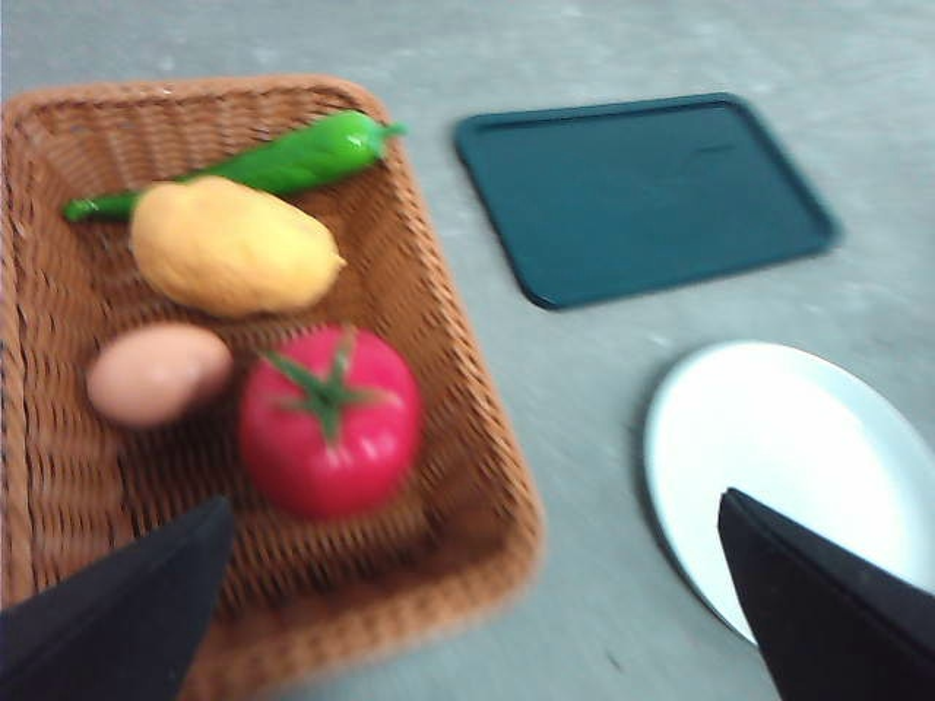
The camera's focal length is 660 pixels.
Input: Which way is the tomato from the fingertips, left or right, and how far? [cm]
Output: Looks like 5.8 cm to the left.
Input: how much to nudge the hand left or right for the pale pink fruit at (159, 371)
[cm]
Output: Close to 13.9 cm to the left.
Input: does the gripper need to shift right to line up with the green pepper
True or false?
Output: False
Input: How far do I need to slide sideways to line up with the yellow fruit at (234, 249)? [cm]
Output: 11.3 cm to the left, roughly.
Input: Please report the left/right offset of the basket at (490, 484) from the gripper. [cm]
Output: Approximately 0.4 cm to the right.
Input: What's the remaining forward stroke to the tomato? [cm]
Output: 12.8 cm more.
Input: Relative to the claw's center line in the wrist camera, how far up or down is the green pepper? [cm]
Output: Offset is 4.3 cm up.
Input: Estimate the distance between the camera and the basket. [cm]
Output: That's 29.1 cm.
